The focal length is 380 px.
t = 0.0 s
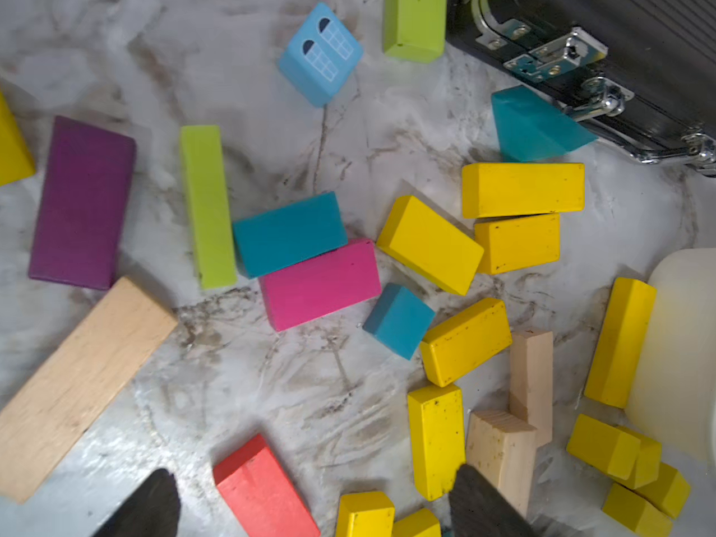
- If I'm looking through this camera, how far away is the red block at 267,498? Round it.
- about 7 in
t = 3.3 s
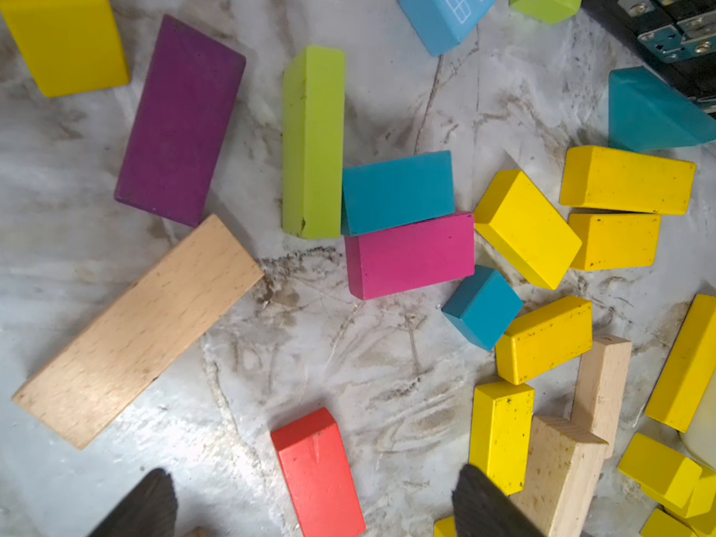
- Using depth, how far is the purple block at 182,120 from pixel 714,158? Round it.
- about 13 in
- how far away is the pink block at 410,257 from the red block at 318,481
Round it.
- about 4 in
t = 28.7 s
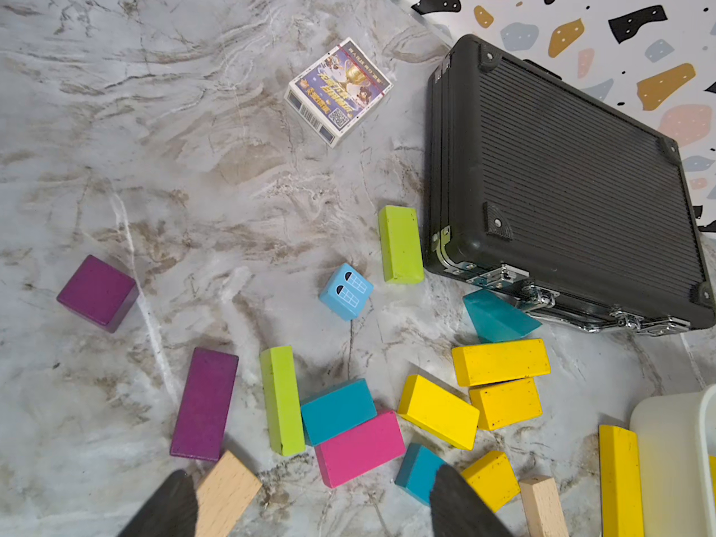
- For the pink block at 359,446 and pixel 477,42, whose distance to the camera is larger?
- pixel 477,42
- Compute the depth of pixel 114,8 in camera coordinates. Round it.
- about 11 in
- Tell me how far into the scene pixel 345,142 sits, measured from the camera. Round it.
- about 13 in
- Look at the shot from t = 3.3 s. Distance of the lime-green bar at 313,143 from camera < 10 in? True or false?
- true
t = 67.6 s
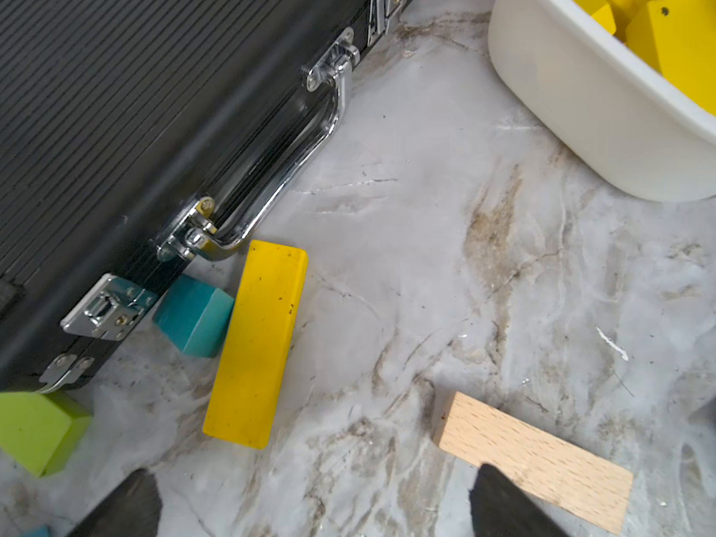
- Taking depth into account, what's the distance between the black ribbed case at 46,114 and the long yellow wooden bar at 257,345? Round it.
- about 5 in
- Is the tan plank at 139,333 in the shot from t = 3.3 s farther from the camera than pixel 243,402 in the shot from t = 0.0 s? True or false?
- false
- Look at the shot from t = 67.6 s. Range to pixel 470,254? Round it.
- about 8 in
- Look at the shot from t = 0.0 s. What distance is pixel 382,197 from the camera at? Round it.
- about 8 in
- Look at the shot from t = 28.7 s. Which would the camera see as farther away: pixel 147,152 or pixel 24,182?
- pixel 147,152
